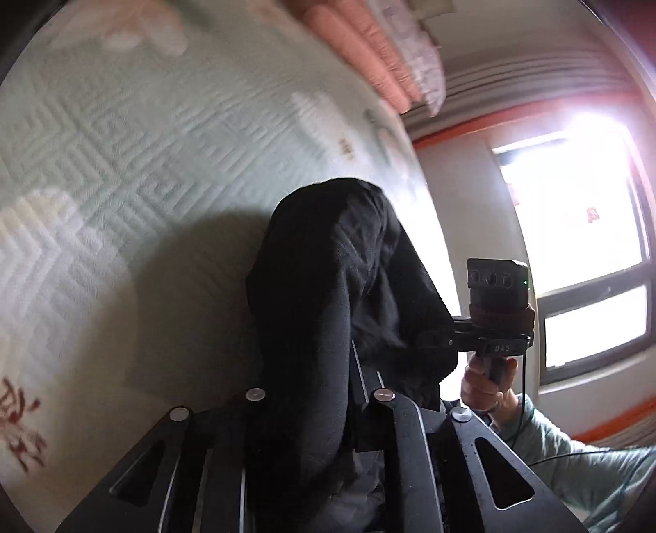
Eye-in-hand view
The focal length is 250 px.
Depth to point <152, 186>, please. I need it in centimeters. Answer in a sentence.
From the lens, point <152, 186> is about 11.4 centimeters away.
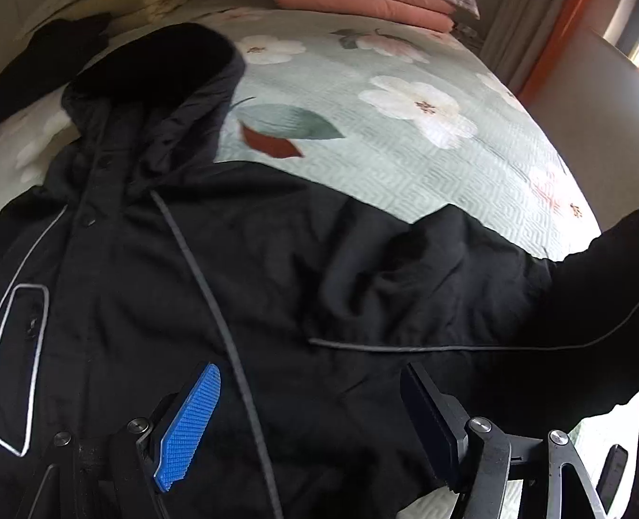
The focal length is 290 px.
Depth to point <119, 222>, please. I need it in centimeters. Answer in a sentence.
From the lens, point <119, 222> is about 22.4 centimeters away.
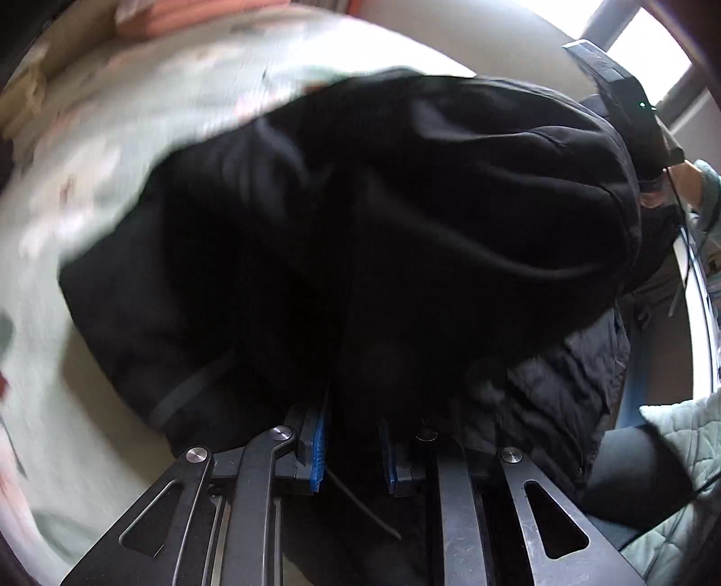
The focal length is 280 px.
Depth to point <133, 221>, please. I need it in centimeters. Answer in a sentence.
From the lens, point <133, 221> is about 14.1 centimeters away.
